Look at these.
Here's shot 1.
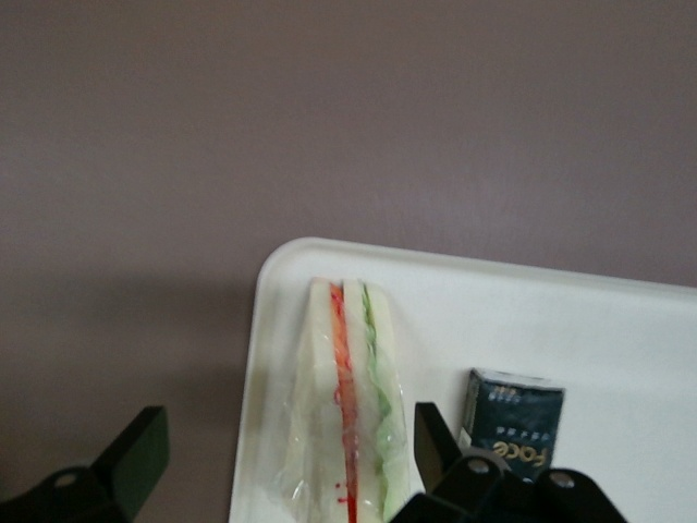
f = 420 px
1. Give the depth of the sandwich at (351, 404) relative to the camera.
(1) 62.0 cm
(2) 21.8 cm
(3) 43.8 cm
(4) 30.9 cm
(2)
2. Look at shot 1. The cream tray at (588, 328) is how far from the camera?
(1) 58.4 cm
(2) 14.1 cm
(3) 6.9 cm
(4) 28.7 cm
(4)
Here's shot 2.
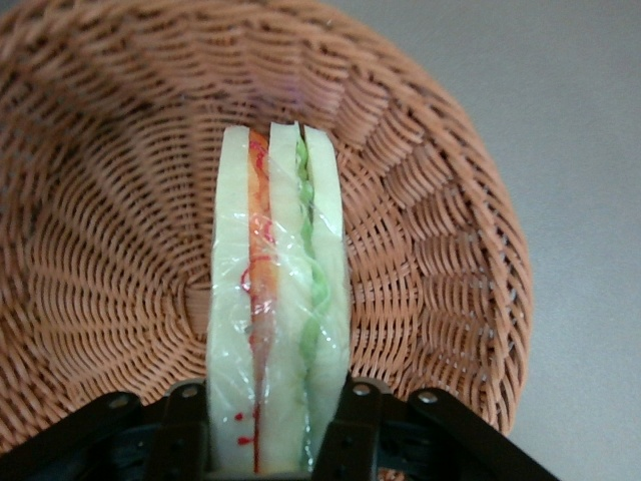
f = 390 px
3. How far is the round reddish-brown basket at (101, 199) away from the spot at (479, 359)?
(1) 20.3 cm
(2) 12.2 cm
(1)
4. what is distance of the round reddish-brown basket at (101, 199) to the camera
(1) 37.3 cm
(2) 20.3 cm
(2)
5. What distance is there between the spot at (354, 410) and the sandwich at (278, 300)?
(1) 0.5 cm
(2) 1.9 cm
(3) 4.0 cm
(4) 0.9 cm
(3)
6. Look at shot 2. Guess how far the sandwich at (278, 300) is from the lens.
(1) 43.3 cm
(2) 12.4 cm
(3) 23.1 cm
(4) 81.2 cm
(2)
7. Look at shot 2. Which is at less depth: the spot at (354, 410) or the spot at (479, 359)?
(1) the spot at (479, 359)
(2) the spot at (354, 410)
(2)
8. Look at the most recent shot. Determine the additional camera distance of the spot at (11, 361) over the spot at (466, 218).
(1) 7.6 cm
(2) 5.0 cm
(2)
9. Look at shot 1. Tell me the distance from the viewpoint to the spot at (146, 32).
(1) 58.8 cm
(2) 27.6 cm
(2)
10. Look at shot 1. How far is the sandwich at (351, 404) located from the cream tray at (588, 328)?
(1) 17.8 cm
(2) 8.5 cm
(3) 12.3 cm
(1)
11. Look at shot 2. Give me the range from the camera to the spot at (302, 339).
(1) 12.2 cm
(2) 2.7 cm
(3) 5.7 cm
(1)
